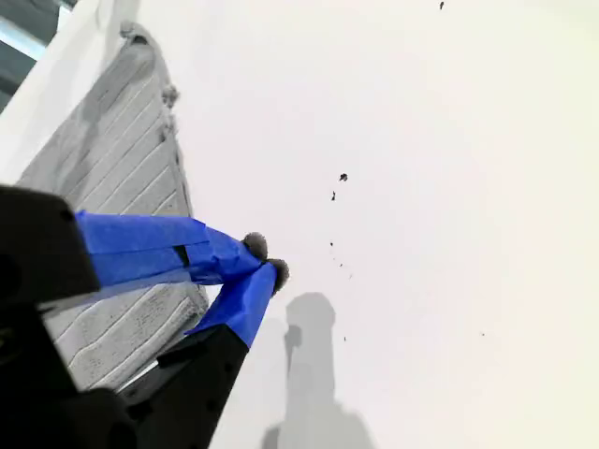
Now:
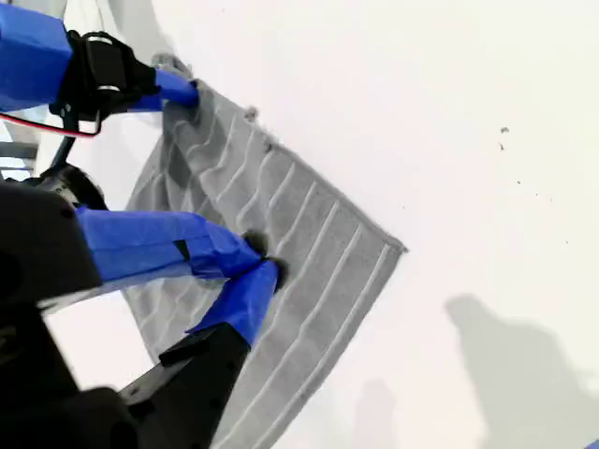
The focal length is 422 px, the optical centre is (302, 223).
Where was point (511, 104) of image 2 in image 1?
[360, 151]
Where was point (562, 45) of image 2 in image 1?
[427, 98]
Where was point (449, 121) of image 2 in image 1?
[304, 155]
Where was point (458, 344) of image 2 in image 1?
hidden
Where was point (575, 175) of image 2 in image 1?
[385, 247]
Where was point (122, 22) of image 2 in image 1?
out of view
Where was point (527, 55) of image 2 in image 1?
[393, 102]
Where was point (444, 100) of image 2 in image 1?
[308, 132]
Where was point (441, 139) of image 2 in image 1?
[289, 172]
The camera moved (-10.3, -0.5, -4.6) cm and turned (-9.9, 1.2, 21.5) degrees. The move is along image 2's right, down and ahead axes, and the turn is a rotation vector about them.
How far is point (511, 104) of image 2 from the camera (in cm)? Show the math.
Same point in image 1: (360, 151)
Lens distortion: small
Without the rotation = (360, 151) rotated by (9.9, -1.2, -21.5) degrees = (308, 59)
Disparity in x = 308 - 511 = -203 px
Pixels from centre = 308 - 302 = 6 px
Depth = (focal length * move right - pixels from centre * move ahead) / disparity = (422 * (-10.3) - 6 * (-4.6)) / (-203) = (-4346.6 - (-27.6)) / (-203) = -4319 / (-203) = 21.3 cm
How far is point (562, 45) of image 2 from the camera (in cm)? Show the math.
Same point in image 1: (427, 98)
Lens distortion: small
Without the rotation = (427, 98) rotated by (9.9, -1.2, -21.5) degrees = (355, -24)
Disparity in x = 355 - 562 = -207 px
Pixels from centre = 355 - 302 = 53 px
Depth = (focal length * move right - pixels from centre * move ahead) / disparity = (422 * (-10.3) - 53 * (-4.6)) / (-207) = (-4346.6 - (-243.8)) / (-207) = -4102.8 / (-207) = 19.8 cm
